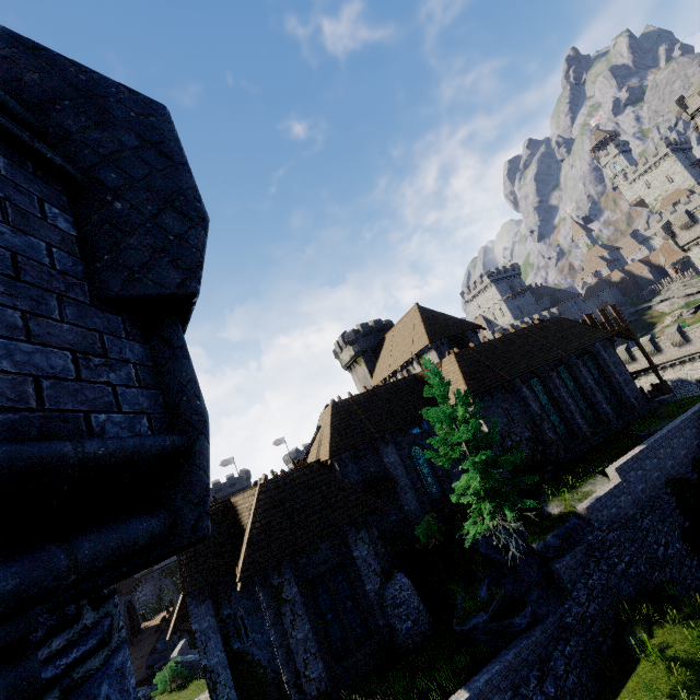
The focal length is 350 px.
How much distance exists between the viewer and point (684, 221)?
4275 centimetres

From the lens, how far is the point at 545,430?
22422 mm

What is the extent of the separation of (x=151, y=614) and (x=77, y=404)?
74739 mm

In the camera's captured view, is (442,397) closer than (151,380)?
No

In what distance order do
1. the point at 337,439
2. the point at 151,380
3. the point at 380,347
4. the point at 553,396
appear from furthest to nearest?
1. the point at 380,347
2. the point at 553,396
3. the point at 337,439
4. the point at 151,380

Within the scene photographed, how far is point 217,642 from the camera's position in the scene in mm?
16125

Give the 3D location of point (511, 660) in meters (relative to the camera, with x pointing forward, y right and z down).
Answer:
(12.77, 5.88, 11.31)

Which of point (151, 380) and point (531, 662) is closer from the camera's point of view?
point (151, 380)

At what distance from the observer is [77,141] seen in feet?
7.35

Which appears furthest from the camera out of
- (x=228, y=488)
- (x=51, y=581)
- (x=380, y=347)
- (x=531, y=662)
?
(x=228, y=488)

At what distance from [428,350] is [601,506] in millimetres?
19973

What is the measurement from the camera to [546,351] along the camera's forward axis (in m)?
25.6

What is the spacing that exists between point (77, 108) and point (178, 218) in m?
0.98

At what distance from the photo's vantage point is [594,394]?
988 inches

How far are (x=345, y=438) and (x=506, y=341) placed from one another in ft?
47.1

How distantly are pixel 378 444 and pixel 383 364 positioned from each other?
22965 mm

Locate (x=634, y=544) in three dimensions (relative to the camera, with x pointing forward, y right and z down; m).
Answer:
(16.03, 13.05, 8.89)

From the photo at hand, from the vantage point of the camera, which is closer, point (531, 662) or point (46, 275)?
point (46, 275)

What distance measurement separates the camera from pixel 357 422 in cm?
2269

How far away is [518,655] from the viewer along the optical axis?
42.3 feet

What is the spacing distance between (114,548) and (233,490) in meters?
68.5

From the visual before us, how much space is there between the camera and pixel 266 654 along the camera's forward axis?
16.7 meters

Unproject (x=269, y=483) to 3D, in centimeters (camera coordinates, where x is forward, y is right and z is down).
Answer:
(1809, -416, 693)
